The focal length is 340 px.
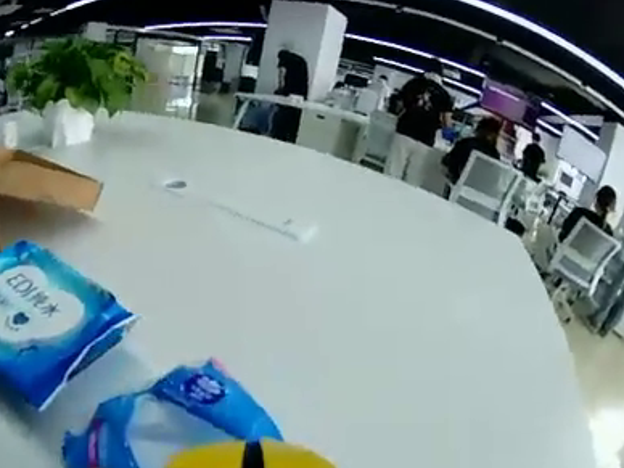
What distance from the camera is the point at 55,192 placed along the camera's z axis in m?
0.297

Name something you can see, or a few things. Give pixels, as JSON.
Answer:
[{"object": "blue soft pack", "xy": [166, 430]}]

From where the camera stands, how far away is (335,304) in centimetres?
34.2

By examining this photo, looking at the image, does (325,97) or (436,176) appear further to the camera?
(325,97)

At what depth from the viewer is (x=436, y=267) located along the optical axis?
49.3 cm

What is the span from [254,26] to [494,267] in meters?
6.368

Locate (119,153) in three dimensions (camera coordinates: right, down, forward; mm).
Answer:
(-427, -199, 674)

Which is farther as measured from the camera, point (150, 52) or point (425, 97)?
point (150, 52)

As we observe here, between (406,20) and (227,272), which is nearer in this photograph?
(227,272)

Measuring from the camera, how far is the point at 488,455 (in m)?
0.206

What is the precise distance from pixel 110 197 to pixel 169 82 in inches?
228.02

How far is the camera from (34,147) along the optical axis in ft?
2.131

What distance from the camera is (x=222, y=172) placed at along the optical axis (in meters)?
0.657

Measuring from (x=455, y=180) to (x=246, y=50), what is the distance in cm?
483.7

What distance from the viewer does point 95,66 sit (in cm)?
59.3

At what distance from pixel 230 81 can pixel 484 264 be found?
6.008 m

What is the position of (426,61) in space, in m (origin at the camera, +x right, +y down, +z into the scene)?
(2.223, -3.206, 5.485)

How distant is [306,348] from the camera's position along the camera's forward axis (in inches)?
10.85
